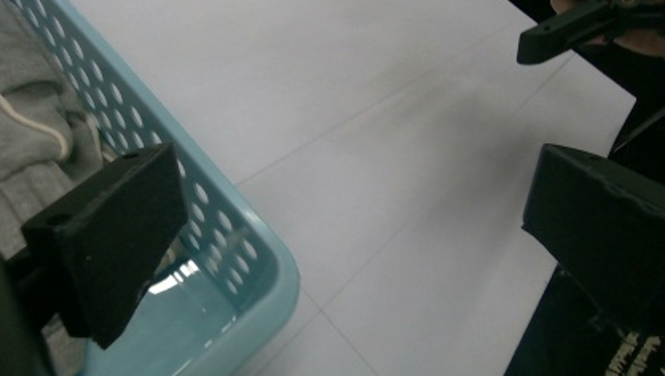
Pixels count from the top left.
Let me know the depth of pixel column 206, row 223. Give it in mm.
148 millimeters
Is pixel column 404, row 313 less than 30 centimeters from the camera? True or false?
true
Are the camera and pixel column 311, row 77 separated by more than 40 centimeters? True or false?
false
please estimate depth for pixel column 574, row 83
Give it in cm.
45.7 centimeters
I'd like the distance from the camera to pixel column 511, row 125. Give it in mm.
360 millimeters
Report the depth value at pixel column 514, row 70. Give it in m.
0.422 meters
